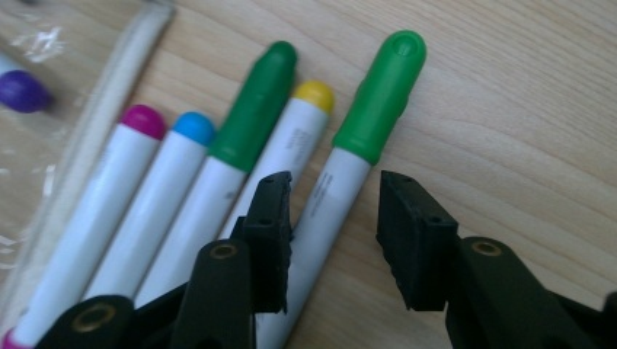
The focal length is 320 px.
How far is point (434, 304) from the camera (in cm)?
7.4
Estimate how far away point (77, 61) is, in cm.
12.6
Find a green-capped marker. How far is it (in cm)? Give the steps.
Location: (381, 80)
Endpoints: (354, 153), (414, 32)
Apparent span = sqrt((414 - 354)**2 + (153 - 32)**2) = 135 px
True span ~ 4.7 cm
Depth = focal length * true span / apparent span = 320 * 4.7 / 135 = 11.1 cm
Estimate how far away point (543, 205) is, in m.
0.11
